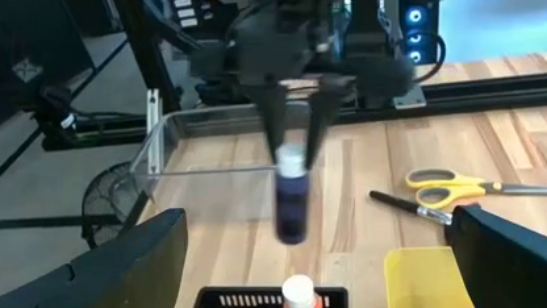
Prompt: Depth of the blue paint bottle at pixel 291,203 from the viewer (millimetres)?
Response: 382

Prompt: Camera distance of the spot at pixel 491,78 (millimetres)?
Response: 734

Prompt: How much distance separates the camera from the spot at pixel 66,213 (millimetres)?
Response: 2068

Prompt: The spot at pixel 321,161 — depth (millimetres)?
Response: 671

